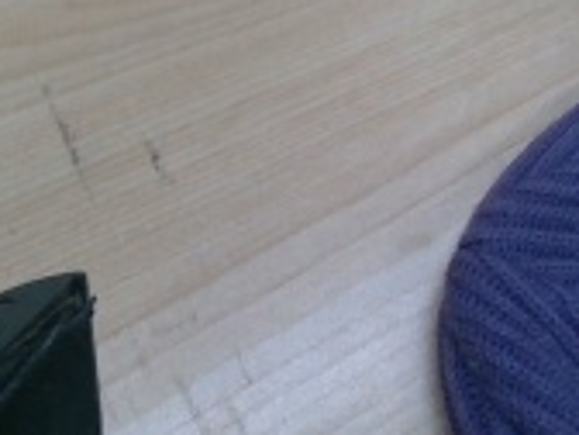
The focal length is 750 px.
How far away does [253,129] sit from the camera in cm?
22.4

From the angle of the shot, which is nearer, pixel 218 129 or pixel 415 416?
pixel 415 416

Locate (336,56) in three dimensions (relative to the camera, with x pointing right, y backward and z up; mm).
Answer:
(15, -232, 49)

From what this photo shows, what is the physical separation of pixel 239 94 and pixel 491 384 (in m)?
0.114

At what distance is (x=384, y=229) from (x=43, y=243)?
9.6 cm

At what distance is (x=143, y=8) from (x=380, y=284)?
11.7 cm

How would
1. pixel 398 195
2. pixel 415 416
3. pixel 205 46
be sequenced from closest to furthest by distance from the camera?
pixel 415 416 → pixel 398 195 → pixel 205 46

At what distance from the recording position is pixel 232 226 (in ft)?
0.697

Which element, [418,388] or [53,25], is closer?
[418,388]

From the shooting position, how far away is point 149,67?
0.767 feet

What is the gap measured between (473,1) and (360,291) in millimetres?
102

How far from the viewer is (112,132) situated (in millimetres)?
226

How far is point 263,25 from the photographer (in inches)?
9.36

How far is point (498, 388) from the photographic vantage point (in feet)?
0.553

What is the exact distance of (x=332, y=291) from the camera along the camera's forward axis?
0.668 feet

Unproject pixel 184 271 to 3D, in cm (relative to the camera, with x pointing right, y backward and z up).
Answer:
(-2.9, -20.8, -1.5)

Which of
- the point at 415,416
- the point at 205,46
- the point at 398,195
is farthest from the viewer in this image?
the point at 205,46

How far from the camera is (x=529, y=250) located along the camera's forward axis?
7.19 inches

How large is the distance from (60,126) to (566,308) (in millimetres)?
152

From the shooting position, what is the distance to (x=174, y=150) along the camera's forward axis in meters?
0.223

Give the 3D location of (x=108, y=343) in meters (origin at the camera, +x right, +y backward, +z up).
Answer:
(-0.048, -0.201, -0.034)

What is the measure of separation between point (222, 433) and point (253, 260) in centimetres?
4.7
